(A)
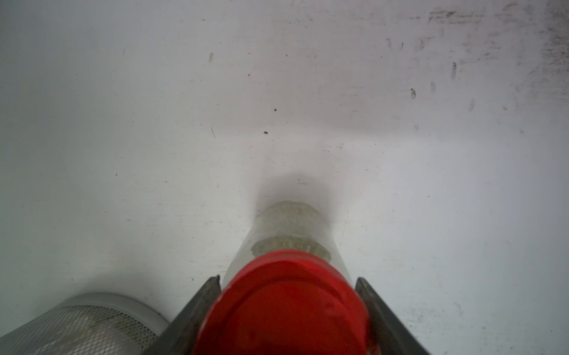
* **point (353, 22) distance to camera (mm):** 177
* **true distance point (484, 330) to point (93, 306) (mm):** 388
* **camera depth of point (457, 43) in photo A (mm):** 176
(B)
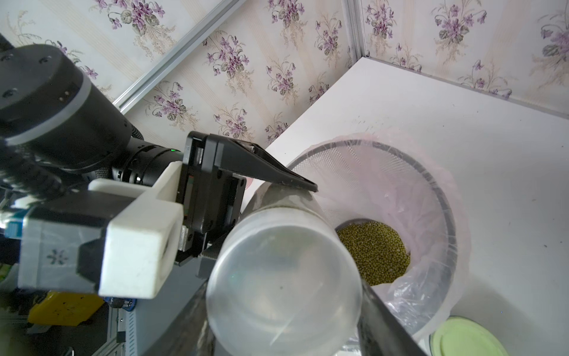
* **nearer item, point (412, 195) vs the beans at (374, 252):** point (412, 195)
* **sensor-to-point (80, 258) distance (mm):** 75
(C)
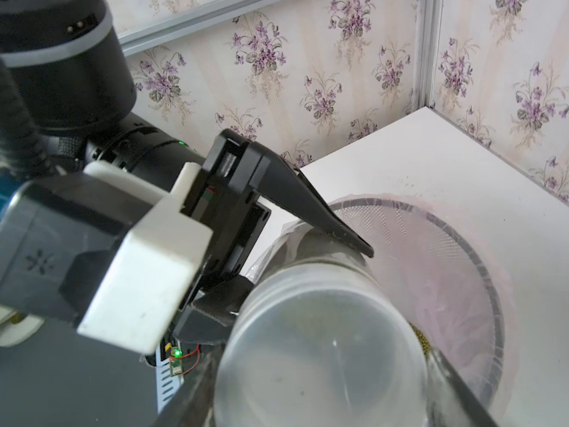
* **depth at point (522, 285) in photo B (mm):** 335
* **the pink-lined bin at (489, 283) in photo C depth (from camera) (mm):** 234
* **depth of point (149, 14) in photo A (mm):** 180
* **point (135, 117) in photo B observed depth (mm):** 547
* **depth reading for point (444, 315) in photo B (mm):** 174
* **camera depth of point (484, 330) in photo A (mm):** 203
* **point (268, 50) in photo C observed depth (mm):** 638
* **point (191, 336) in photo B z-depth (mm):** 70
